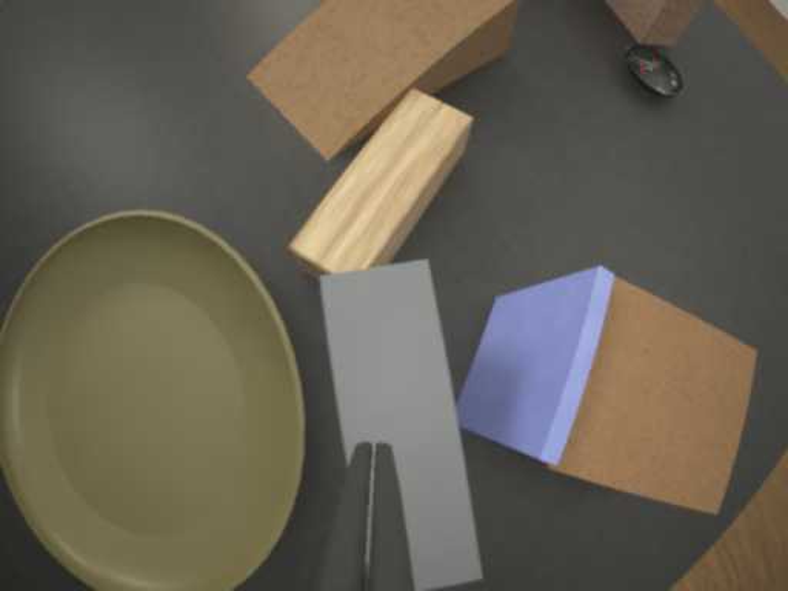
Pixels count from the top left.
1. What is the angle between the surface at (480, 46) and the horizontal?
90°
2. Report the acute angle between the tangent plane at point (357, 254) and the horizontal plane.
0°
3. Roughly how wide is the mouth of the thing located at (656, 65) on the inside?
62 mm
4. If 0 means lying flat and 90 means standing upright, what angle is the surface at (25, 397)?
24°
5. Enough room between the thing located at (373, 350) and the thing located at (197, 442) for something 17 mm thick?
yes
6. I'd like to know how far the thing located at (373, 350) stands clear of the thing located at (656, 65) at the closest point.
279 mm
